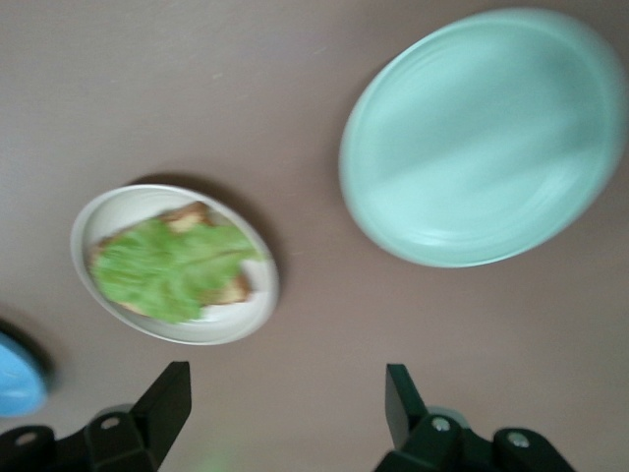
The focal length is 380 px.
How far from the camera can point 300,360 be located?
467 millimetres

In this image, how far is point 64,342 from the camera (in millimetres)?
486

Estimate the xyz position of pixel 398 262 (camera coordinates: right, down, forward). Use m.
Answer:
(0.081, 0.024, 0.377)

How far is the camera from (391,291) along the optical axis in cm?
39.8

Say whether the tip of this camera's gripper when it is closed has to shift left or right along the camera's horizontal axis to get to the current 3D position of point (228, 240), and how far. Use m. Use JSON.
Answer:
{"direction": "left", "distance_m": 0.072}

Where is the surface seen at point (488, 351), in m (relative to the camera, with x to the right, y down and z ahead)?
(0.197, 0.131, 0.434)

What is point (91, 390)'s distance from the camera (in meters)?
0.540

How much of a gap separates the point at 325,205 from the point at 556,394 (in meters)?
0.384

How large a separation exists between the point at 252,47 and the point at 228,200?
13.4cm

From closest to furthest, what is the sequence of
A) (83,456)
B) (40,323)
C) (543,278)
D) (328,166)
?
(83,456) < (328,166) < (543,278) < (40,323)

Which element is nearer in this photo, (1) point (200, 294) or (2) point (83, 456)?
(2) point (83, 456)

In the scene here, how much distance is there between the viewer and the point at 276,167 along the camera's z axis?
1.089 ft

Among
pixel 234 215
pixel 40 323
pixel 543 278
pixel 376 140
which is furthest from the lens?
pixel 40 323

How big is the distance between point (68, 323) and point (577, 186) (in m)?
0.560

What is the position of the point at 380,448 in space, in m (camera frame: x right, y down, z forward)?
(0.094, 0.313, 0.559)

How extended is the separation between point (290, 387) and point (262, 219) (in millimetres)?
255

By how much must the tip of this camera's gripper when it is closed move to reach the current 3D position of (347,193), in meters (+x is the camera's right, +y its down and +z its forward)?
(0.036, -0.096, 0.148)

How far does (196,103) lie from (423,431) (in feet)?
0.949

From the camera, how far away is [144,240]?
35.3 cm

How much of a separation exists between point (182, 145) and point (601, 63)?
0.327 meters

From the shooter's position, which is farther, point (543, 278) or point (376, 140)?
point (543, 278)

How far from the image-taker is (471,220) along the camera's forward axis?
33.7 centimetres

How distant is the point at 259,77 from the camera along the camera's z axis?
292mm

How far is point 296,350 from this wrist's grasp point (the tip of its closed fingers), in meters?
0.304

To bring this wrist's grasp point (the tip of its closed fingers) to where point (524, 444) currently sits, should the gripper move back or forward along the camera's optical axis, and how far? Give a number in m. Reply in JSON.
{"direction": "back", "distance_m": 0.068}

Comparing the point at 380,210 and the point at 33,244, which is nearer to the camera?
the point at 380,210

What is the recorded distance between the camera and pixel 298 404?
1.694ft
